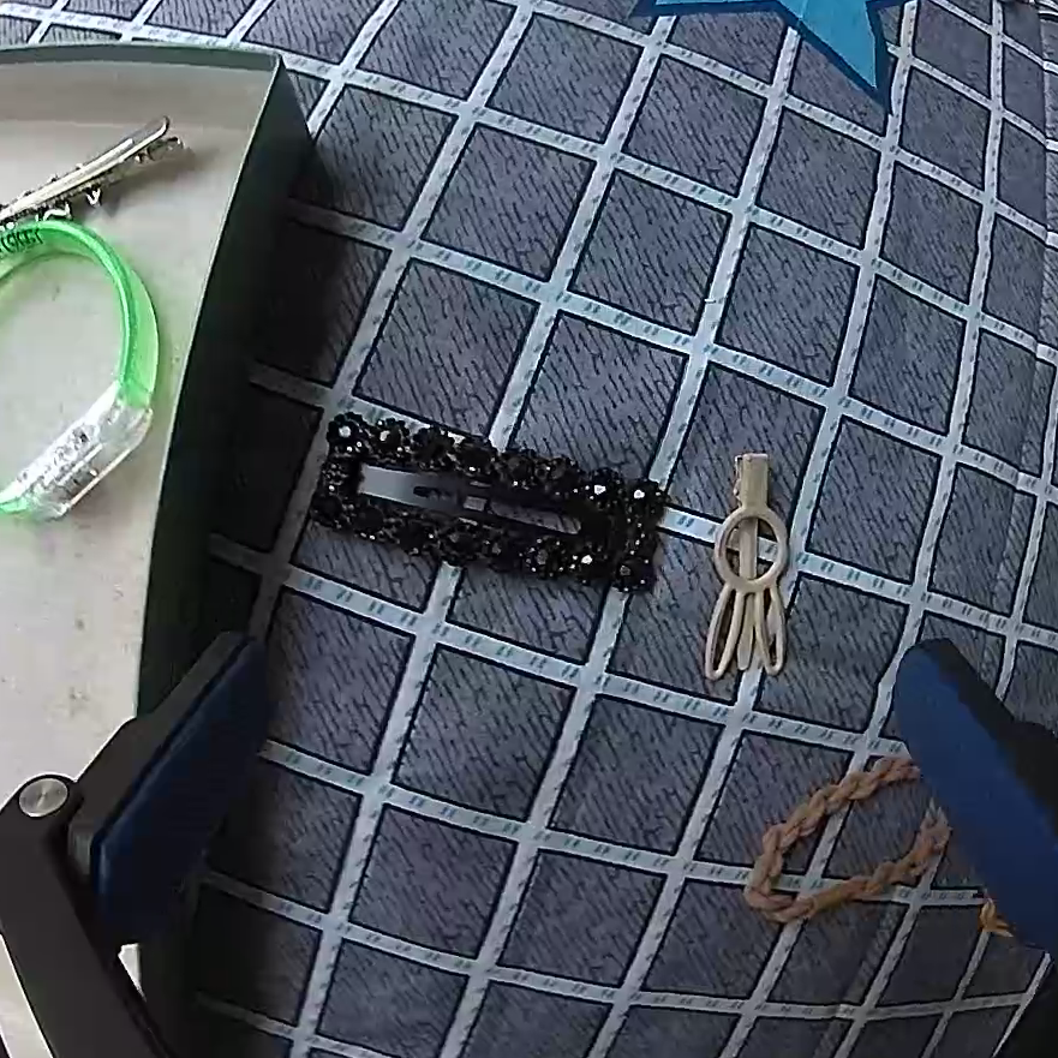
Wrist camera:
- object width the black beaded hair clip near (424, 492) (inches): 1
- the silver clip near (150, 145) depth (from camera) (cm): 16
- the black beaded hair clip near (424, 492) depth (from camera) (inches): 7
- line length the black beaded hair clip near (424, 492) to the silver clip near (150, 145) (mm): 119
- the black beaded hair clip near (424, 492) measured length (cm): 8
